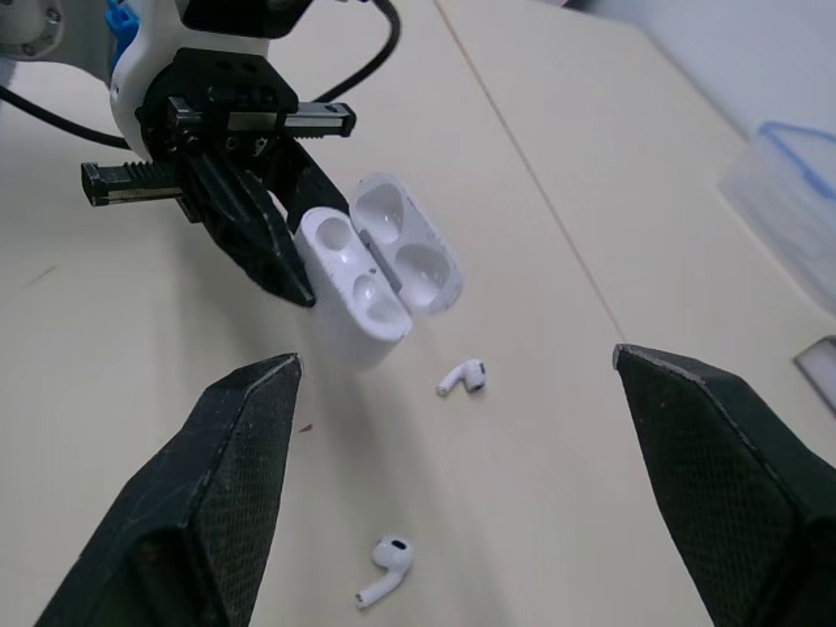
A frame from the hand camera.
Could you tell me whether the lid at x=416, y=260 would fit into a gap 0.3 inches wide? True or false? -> false
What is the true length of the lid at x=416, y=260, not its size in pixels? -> 1.9 inches
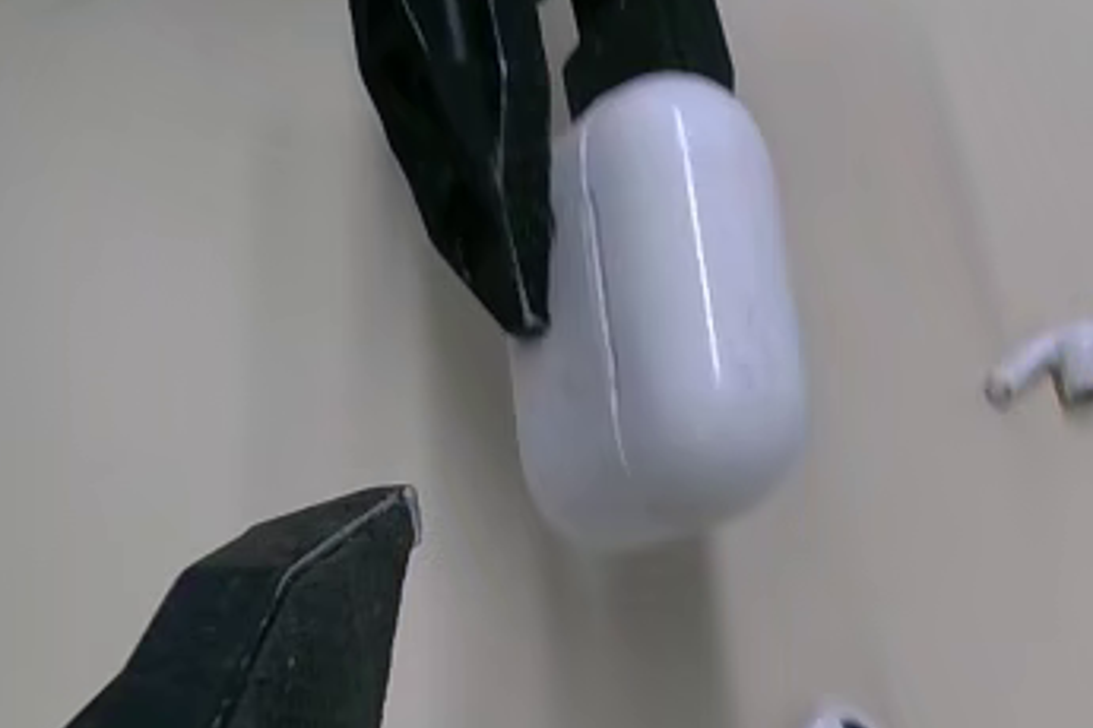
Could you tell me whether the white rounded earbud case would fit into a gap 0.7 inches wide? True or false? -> false
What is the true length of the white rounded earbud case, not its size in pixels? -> 2.2 inches
